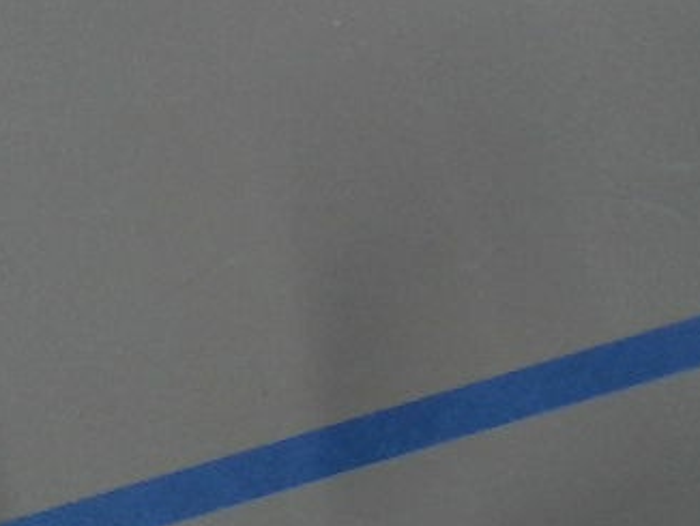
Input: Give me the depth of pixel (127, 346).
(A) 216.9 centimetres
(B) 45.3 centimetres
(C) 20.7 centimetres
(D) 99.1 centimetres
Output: (C)
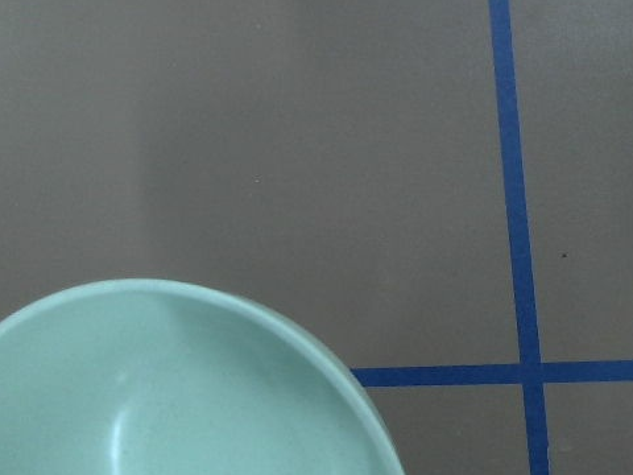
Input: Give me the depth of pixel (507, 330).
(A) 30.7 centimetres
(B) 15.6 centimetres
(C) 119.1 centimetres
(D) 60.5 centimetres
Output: (A)
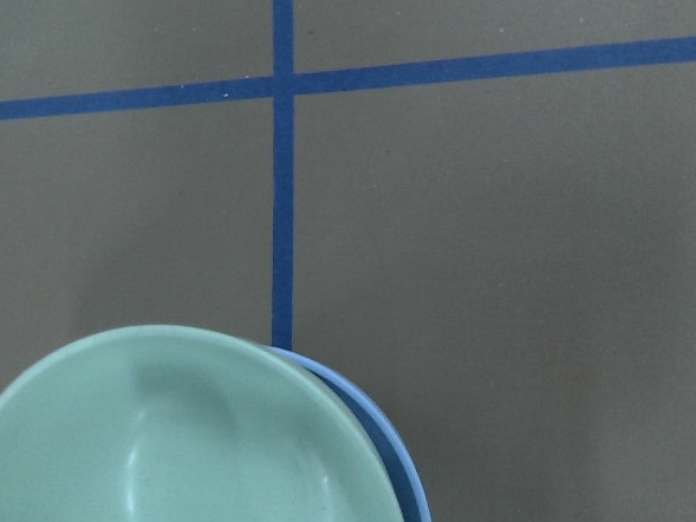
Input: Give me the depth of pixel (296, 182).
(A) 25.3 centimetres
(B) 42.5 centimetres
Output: (A)
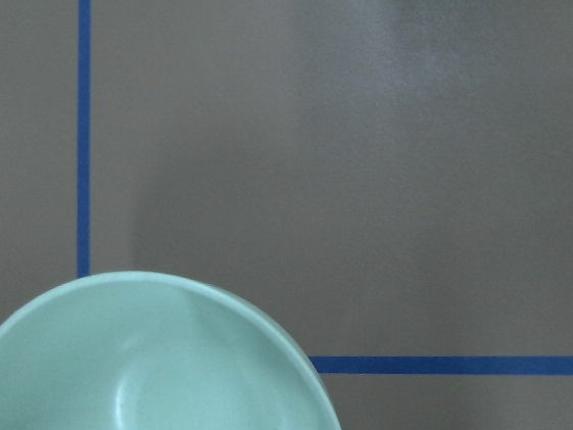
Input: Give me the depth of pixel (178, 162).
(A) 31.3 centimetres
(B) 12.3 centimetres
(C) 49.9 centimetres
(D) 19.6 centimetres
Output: (A)
